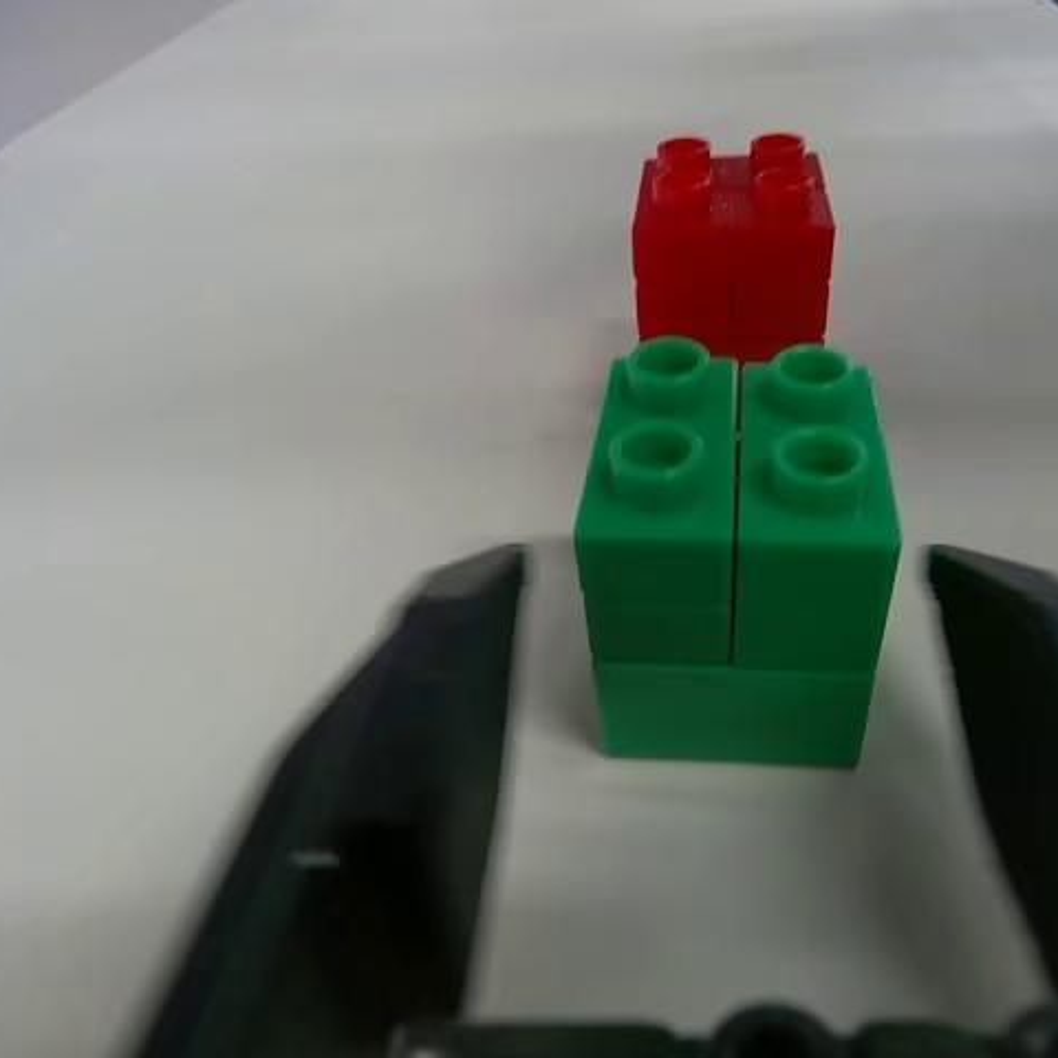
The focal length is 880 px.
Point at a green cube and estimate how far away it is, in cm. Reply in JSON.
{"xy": [821, 534], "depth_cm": 8.6}
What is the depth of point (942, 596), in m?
0.106
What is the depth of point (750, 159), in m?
0.144
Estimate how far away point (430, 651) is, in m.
0.084
